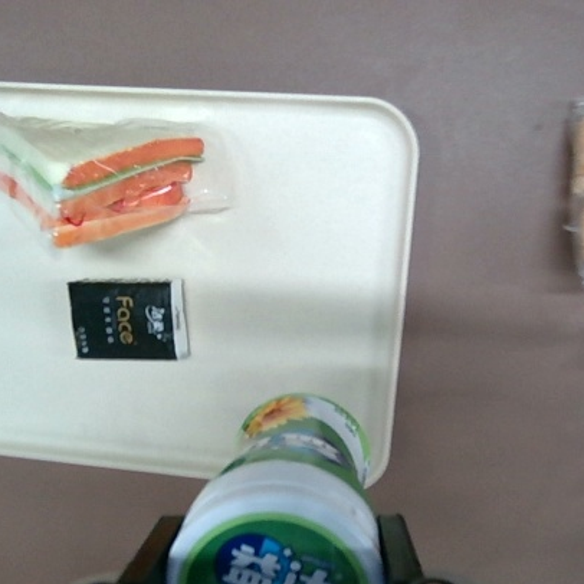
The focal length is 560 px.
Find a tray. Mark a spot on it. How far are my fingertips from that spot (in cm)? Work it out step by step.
Where the fingertips would meet: pixel (285, 536), depth ≈ 15.5 cm
Tray: pixel (292, 274), depth ≈ 37.6 cm
Forward = object depth - fingertip depth = 37.6 - 15.5 = 22.1 cm
Right of the fingertips ≈ -0.9 cm
Down from the fingertips ≈ -10.2 cm
Straight-line distance = √(forward² + right² + down²) = √(22.1² + (-0.9)² + (-10.2)²) = 24.4 cm
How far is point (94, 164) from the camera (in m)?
0.287
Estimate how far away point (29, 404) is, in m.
0.424
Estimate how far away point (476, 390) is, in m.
0.384
